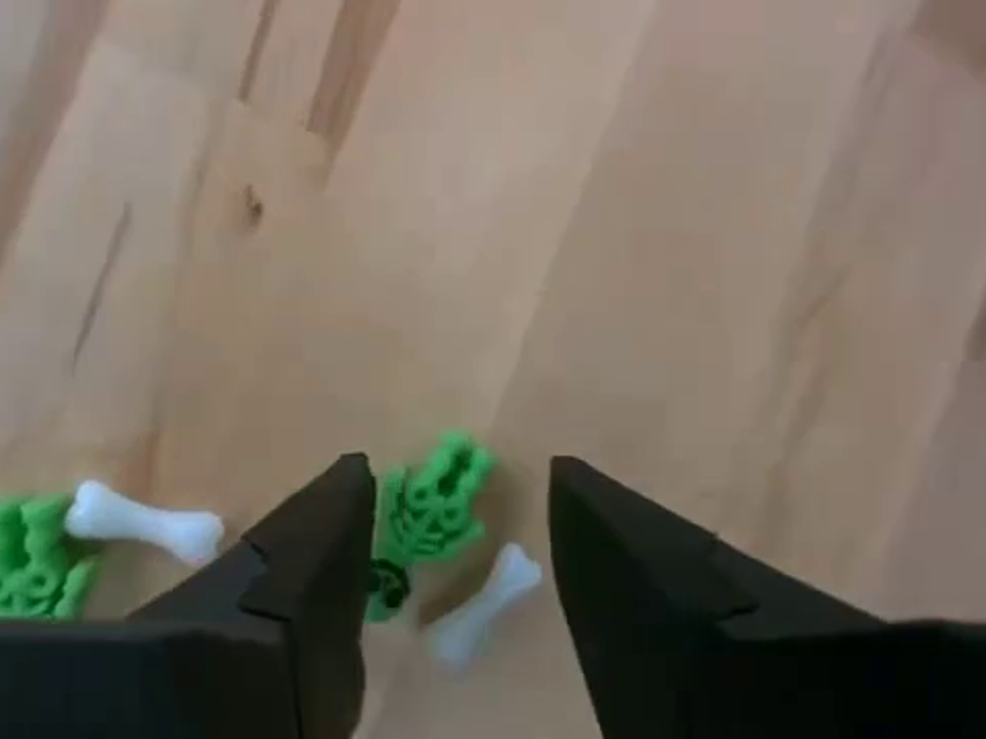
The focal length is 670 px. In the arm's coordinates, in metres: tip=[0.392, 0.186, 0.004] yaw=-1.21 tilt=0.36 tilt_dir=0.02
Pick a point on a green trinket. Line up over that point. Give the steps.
Green trinket: at (432, 508)
Spot straight below the gripper: (467, 490)
Offset right in the picture: about -0.006 m
Offset up in the picture: about -0.003 m
Picture right, in the arm's axes = (cos(yaw), sin(yaw)) = (cos(-1.21), sin(-1.21)) = (0.353, -0.936)
Picture up, in the arm's axes = (-sin(yaw), cos(yaw)) = (0.936, 0.353)
Move = offset right * picture right + offset up * picture up = -0.006 * (0.353, -0.936) + (-0.003) * (0.936, 0.353) = (-0.005, 0.005) m
Target = tip + move = (0.392, 0.186) + (-0.005, 0.005) = (0.387, 0.191) m
Distance to move = sqrt((-0.005)^2 + 0.005^2) = 0.007 m
Lined up already (within 0.02 m)? 0.007 < 0.02, so yes
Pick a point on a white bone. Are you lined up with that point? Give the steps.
White bone: at (481, 606)
Spot straight below the gripper: (467, 490)
Offset right in the picture: about 0.005 m
Offset up in the picture: about -0.023 m
Picture right, in the arm's axes = (cos(yaw), sin(yaw)) = (cos(-1.21), sin(-1.21)) = (0.353, -0.936)
Picture up, in the arm's axes = (-sin(yaw), cos(yaw)) = (0.936, 0.353)
Move = offset right * picture right + offset up * picture up = 0.005 * (0.353, -0.936) + (-0.023) * (0.936, 0.353) = (-0.020, -0.013) m
Target = tip + move = (0.392, 0.186) + (-0.020, -0.013) = (0.372, 0.173) m
Distance to move = sqrt((-0.020)^2 + (-0.013)^2) = 0.024 m
Lined up (within 0.02 m)? 0.024 >= 0.02, so no
